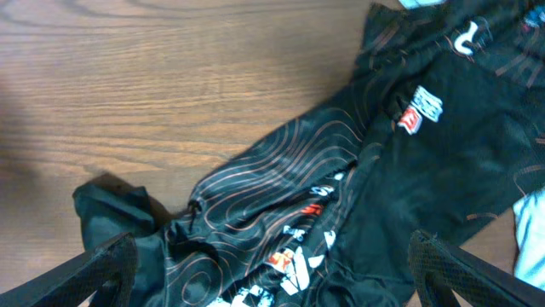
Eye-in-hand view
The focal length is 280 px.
Checking alignment with the black fabric near (345, 179): does the arm go left or right?
=> Right
How much further along its pointing direction must the tool tip go to reach the level of the black fabric near (345, 179)?
=> 191 millimeters
